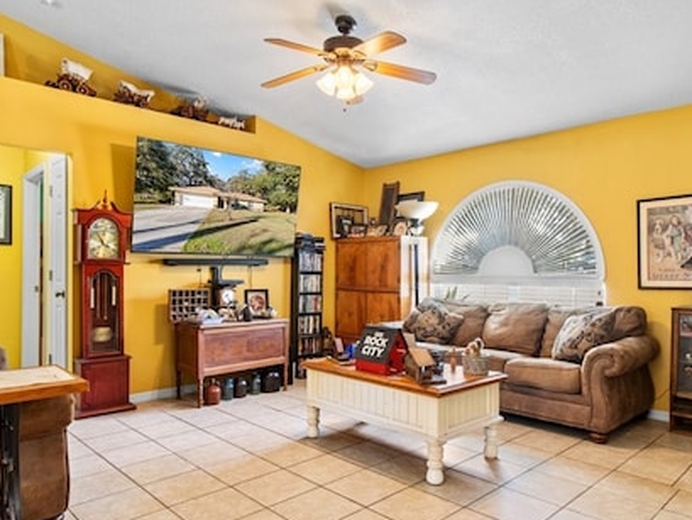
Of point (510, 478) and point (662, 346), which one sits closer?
point (510, 478)

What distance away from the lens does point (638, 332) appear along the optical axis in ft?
13.0

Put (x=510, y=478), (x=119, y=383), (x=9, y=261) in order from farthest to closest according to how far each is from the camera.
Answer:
(x=9, y=261) → (x=119, y=383) → (x=510, y=478)

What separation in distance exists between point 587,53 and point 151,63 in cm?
362

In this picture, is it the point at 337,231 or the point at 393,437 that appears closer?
the point at 393,437

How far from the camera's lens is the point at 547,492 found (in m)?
2.67

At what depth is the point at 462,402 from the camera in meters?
2.99

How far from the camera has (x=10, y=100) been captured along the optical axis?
164 inches

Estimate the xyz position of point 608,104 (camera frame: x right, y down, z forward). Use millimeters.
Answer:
(2151, -1265, 4116)

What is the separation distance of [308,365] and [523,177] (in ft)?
9.48

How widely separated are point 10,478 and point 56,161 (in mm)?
3409

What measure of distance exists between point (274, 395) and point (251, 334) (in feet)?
2.15

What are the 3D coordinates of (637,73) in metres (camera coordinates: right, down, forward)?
(2.09, -1.33, 3.62)

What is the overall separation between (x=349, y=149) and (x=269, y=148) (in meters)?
0.97

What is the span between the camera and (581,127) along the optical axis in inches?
180

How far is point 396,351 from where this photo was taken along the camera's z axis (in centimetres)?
326

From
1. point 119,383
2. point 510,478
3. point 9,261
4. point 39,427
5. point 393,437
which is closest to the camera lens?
point 39,427

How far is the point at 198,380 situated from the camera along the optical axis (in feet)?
14.9

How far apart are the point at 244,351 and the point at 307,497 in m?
2.39

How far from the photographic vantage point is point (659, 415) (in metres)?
4.01

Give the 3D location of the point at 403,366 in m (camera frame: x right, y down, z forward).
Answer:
(0.38, 0.70, 3.25)

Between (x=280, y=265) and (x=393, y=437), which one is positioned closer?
(x=393, y=437)

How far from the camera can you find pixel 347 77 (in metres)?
3.23
